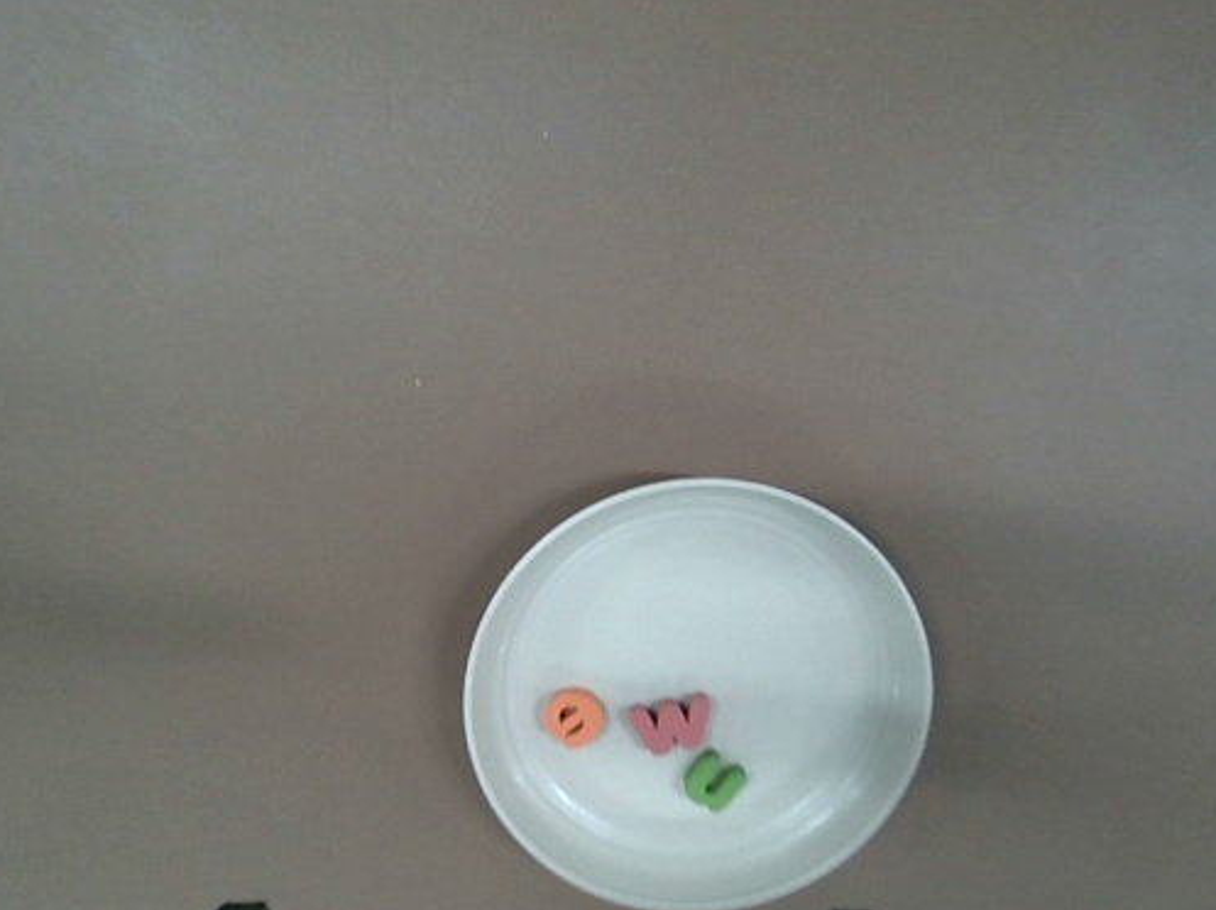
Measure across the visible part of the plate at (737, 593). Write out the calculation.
Physical size ≈ 19.6 cm
Opposite edges: (466, 695), (930, 695)
Apparent size = 930 - 466 = 464 px
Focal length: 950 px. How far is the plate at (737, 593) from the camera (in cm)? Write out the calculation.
Depth = focal length · physical size / apparent size = 950 · 19.6 / 464 = 40.1 cm
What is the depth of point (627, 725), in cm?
42.3
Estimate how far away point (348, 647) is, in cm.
41.5
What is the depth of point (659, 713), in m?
0.421
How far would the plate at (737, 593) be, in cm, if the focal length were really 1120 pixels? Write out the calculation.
Depth = focal length · physical size / apparent size = 1120 · 19.6 / 464 = 47.3 cm
